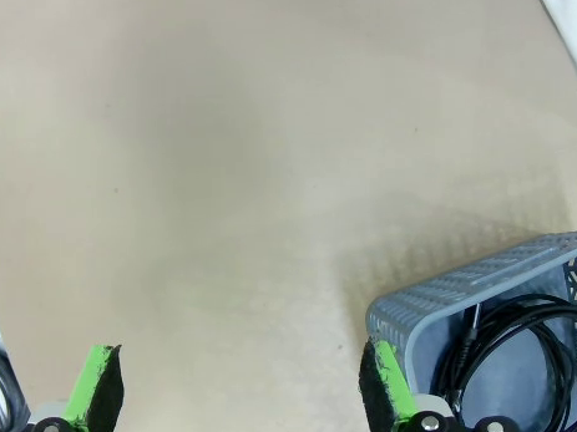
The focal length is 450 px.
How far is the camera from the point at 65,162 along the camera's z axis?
33.8cm

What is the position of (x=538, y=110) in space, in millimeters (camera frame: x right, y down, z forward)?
(240, -101, 377)

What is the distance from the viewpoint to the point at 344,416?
353 millimetres

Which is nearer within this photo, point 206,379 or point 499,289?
point 499,289

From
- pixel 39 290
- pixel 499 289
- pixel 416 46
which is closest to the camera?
pixel 499 289

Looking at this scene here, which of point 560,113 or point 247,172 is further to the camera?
point 560,113

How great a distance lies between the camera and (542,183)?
375 millimetres

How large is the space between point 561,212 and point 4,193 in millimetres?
505

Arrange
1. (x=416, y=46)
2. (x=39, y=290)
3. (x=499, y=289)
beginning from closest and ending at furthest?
(x=499, y=289) → (x=39, y=290) → (x=416, y=46)

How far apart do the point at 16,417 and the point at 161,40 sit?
1.493 ft

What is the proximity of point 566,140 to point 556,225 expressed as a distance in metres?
0.084

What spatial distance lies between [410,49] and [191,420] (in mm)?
367

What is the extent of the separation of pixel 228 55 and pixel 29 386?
0.335m

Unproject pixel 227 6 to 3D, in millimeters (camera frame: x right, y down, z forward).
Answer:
(-49, -178, 352)

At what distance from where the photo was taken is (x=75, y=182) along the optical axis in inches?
13.31

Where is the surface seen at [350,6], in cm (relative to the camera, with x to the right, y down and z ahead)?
(5.7, -18.2, 36.2)

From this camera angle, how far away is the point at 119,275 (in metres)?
0.340

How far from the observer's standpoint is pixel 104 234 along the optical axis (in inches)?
13.36

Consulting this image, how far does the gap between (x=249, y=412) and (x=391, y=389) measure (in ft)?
0.901

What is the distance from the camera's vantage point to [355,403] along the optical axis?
0.354 metres

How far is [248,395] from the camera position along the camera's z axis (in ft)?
1.136

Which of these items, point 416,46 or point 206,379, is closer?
point 206,379

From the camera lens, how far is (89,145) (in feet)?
1.114
